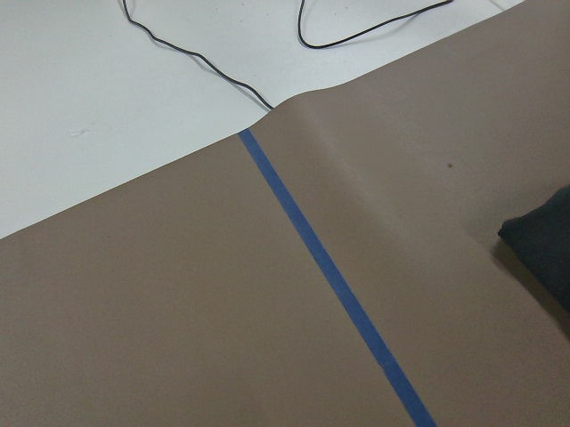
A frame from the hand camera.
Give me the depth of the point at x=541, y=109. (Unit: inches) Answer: 13.0 inches
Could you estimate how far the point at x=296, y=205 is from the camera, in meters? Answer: 0.308 meters
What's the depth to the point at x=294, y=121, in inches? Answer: 13.6 inches
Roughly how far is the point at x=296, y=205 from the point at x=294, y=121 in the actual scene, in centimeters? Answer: 8.1 centimeters
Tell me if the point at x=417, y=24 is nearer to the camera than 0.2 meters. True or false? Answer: false
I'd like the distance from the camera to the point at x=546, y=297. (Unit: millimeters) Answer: 257 millimeters
